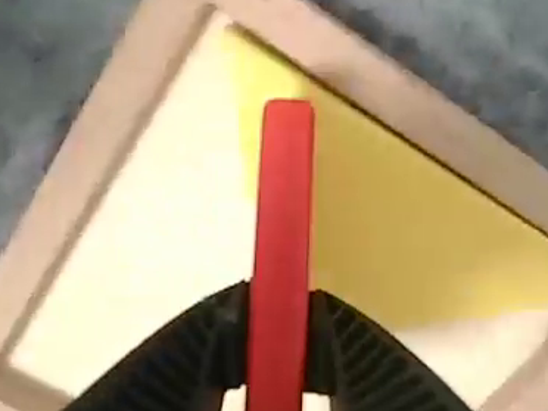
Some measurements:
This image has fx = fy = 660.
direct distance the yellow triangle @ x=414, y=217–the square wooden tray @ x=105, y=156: 6.1 cm.
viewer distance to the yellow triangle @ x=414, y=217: 13.0 cm.
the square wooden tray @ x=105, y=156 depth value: 13.0 cm.
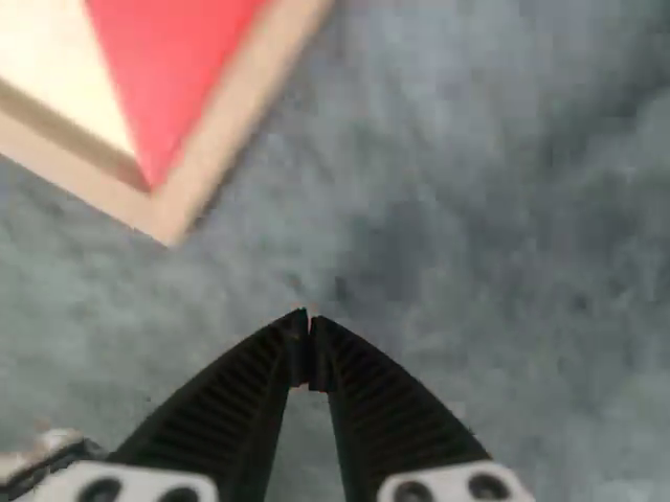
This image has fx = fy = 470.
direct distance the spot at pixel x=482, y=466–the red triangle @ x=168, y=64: 9.7 cm.
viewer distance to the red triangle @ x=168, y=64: 9.8 cm.
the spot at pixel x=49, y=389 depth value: 14.2 cm.
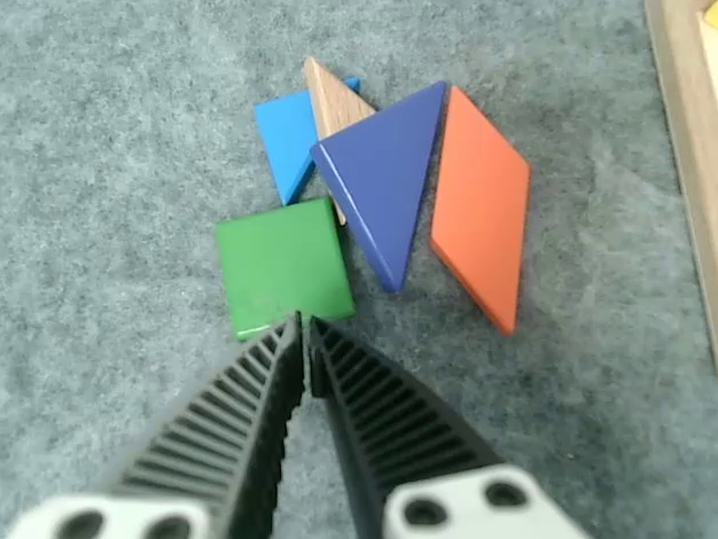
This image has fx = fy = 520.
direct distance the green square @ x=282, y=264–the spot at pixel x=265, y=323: 1.7 cm.
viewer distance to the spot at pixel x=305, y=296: 13.9 cm.
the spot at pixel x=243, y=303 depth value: 14.1 cm.
